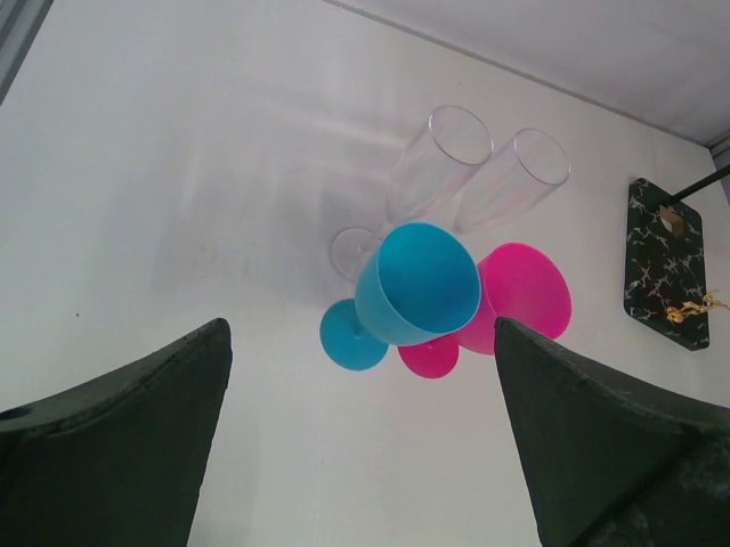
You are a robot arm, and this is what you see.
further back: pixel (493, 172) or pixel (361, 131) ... Pixel (361, 131).
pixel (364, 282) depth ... 32cm.
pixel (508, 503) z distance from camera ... 45cm.
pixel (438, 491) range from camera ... 43cm.
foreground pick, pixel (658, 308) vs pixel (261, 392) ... Pixel (261, 392).
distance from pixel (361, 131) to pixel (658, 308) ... 48cm.
